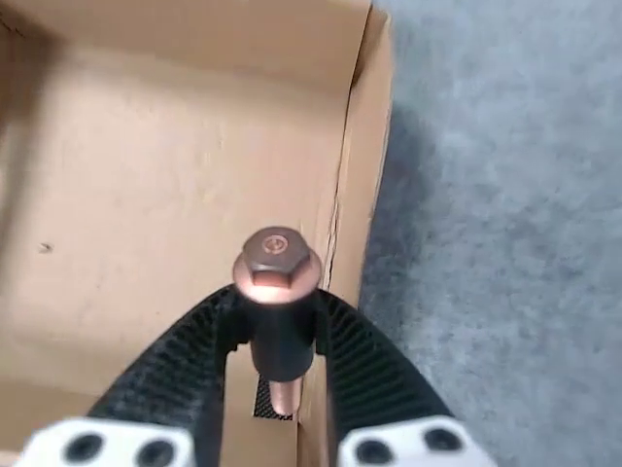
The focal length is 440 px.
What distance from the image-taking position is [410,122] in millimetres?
230

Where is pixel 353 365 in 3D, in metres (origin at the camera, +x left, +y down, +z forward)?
(-0.010, 0.030, 0.097)

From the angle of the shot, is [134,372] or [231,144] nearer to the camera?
[134,372]

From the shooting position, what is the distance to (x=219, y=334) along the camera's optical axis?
0.350 ft

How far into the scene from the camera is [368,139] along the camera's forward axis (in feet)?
0.647

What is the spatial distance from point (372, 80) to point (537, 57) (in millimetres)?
101

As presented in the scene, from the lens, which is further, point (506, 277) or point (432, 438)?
point (506, 277)

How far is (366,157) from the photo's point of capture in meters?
0.197

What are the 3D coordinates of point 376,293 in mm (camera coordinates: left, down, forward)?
(-35, 33, 219)

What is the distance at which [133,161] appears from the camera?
22.3 centimetres

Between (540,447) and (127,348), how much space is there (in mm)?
203

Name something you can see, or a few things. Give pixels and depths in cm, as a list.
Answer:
- bolt (276,264): 11.1 cm
- cardboard box (365,147): 20.1 cm
- grey felt (486,195): 22.5 cm

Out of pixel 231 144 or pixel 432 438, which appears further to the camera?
pixel 231 144

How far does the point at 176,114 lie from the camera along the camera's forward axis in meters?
0.226

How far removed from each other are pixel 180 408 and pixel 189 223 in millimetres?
145

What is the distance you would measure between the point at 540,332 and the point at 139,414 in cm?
20.0

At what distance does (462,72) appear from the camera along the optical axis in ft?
0.763

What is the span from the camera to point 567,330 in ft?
0.713
